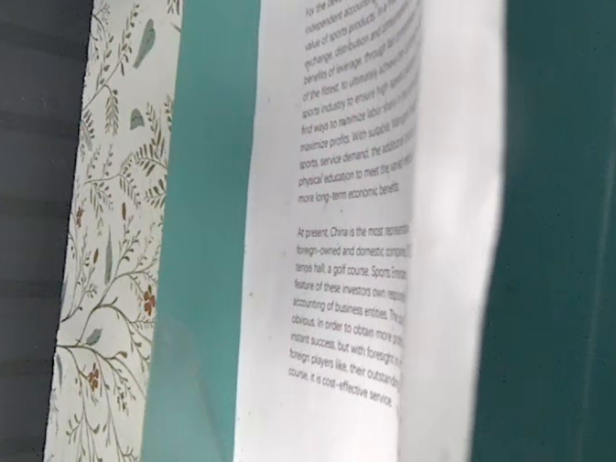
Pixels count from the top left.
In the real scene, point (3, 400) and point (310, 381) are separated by 37.7 cm, point to point.
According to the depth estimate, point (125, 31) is 38.8 cm from the camera.
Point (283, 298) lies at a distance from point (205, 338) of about 6.4 cm.
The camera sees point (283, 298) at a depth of 21.9 cm.
